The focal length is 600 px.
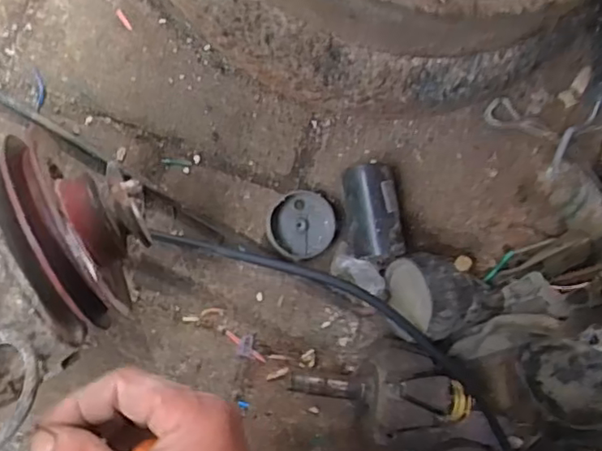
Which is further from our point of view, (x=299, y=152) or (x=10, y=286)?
(x=299, y=152)

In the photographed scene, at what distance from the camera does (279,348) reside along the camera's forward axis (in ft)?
1.604

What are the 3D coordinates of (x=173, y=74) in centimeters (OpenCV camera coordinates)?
(-10.4, -12.3, 48.3)

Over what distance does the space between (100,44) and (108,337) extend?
23.3 cm

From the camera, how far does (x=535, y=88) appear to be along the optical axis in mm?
539

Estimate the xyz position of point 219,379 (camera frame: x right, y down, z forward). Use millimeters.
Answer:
(-65, 123, 476)

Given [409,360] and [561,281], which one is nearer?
[409,360]

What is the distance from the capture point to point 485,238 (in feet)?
1.715

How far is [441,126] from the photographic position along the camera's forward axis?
522mm

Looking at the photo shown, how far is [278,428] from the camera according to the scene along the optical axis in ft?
1.584

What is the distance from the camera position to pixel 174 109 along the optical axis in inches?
19.03

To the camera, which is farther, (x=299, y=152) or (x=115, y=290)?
(x=299, y=152)

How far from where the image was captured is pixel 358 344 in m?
0.496

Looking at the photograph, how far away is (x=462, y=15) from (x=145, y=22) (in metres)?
0.258

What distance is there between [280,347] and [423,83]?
0.237 metres

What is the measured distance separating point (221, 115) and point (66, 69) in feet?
0.410

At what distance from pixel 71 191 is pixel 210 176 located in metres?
0.148

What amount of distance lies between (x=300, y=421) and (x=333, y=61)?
0.936 feet

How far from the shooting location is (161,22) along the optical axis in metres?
0.483

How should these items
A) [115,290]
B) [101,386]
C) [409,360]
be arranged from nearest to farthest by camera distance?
[101,386] < [115,290] < [409,360]

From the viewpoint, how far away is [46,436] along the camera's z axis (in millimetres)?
282

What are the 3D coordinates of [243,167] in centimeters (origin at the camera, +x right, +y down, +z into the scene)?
(-4.7, -4.8, 49.2)

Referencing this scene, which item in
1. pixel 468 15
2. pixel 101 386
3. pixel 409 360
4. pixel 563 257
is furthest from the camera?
pixel 563 257
